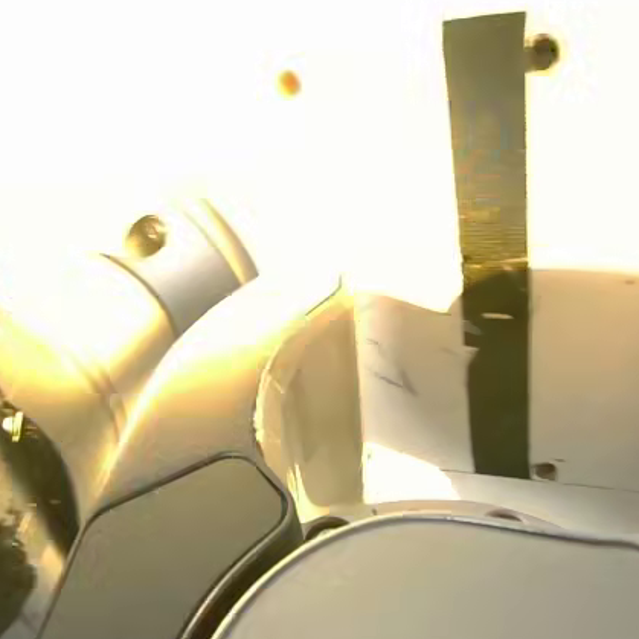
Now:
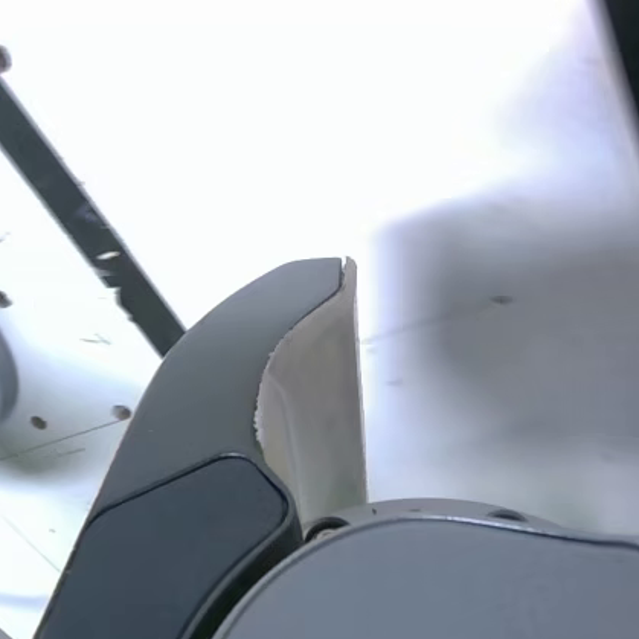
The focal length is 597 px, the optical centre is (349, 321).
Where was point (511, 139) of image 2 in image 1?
out of view
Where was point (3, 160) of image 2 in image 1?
[443, 168]
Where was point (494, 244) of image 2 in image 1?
out of view
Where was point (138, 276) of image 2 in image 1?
[517, 350]
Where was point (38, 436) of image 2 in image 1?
hidden
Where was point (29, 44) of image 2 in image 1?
[606, 63]
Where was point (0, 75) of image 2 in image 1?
[529, 77]
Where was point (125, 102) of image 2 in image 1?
out of view
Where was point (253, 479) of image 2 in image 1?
on the gripper
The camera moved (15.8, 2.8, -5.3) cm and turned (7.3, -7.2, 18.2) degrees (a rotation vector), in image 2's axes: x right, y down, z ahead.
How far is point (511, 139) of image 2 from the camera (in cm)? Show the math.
In image 1: out of view, so can't triangulate
Estimated depth ~ 17.1 cm
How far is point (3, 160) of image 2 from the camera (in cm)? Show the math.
In image 1: (443, 168)
Lens distortion: small
With the camera's turn undone = (443, 168) rotated by (-7.3, 7.2, -18.2) degrees = (476, 210)
Shift in x = 476 - 3 = 473 px
Pixels from centre = 476 - 349 = 127 px
Depth = (focal length * move right - pixels from centre * move ahead) / shift = (597 * 15.8 - 127 * (-5.3)) / 473 = (9432.6 - (-673.1)) / 473 = 10105.7 / 473 = 21.4 cm
